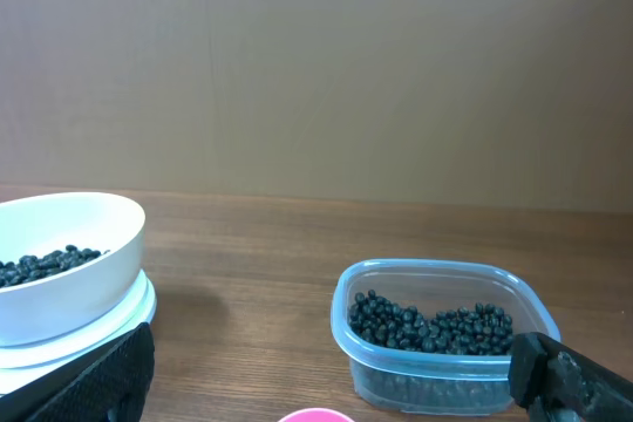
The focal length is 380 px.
Question: How far forward, along the gripper's axis, is the white bowl at pixel (20, 314) from the tips of the jaws in centimeters? Round it. Don't use digits.
Answer: thirteen centimetres

Question: For alignment with the white bowl at pixel (20, 314), what lateral step should the arm take in centimeters? Round it. Don't use digits.
Answer: left by twenty-two centimetres

